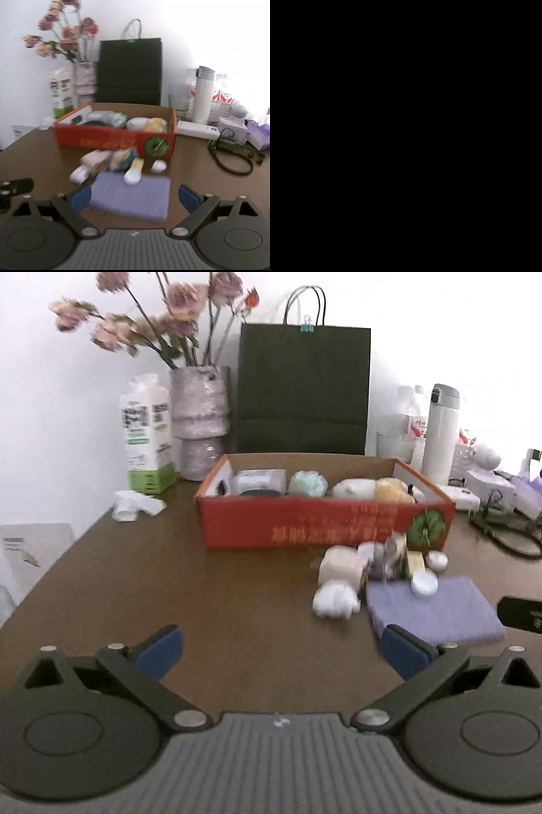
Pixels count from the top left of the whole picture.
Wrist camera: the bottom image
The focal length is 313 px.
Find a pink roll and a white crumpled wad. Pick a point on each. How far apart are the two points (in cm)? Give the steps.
Pink roll: at (342, 566), depth: about 30.5 cm
White crumpled wad: at (334, 601), depth: about 27.9 cm
Gap in the image plane: about 3.3 cm
Depth gap = 30.5 - 27.9 = 2.6 cm
Distance = sqrt(gap in the image plane^2 + depth gap^2) = sqrt(3.3^2 + 2.6^2) = 4.2 cm
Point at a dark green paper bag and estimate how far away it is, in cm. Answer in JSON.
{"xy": [303, 392], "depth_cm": 53.3}
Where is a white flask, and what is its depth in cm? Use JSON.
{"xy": [441, 434], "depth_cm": 52.9}
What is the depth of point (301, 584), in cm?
33.3
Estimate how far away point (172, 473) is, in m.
0.60
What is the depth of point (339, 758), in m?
0.05
